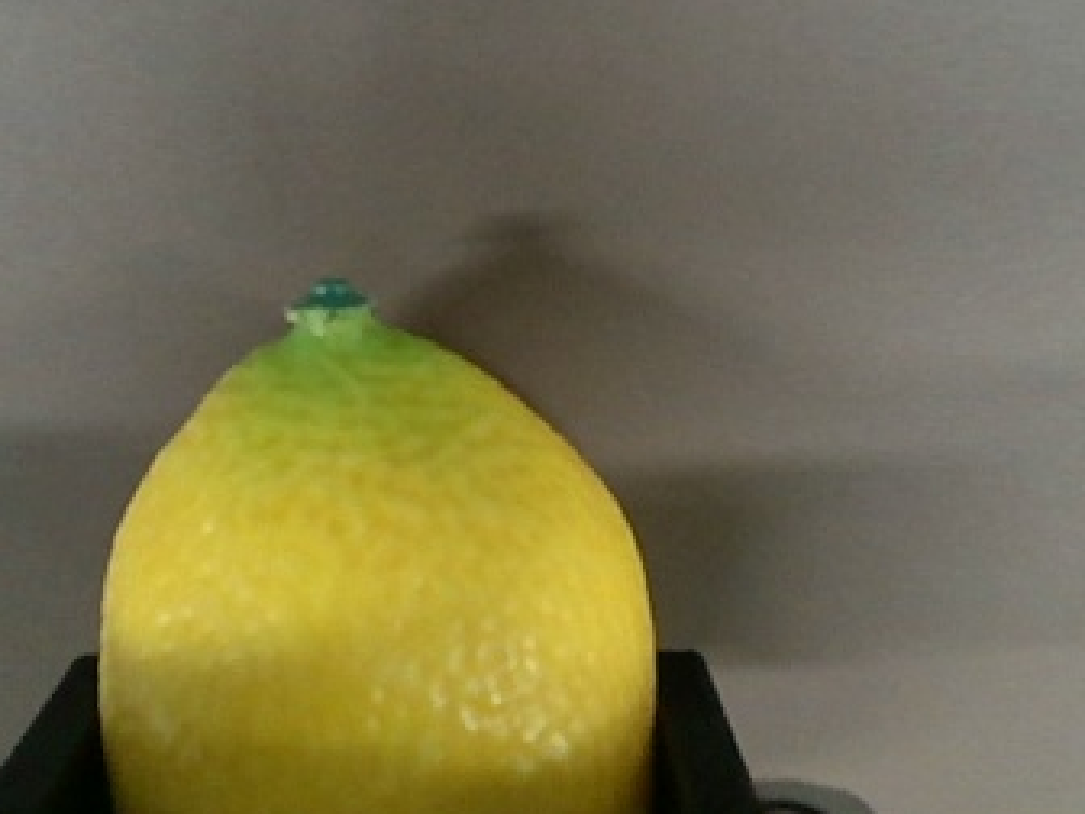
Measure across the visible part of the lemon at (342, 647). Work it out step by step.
Real size ≈ 5.8 cm
Opposite edges: (101, 647), (650, 647)
Apparent size = 650 - 101 = 549 px
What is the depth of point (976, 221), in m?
0.147
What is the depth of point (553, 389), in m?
0.162
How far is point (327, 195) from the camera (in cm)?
15.3
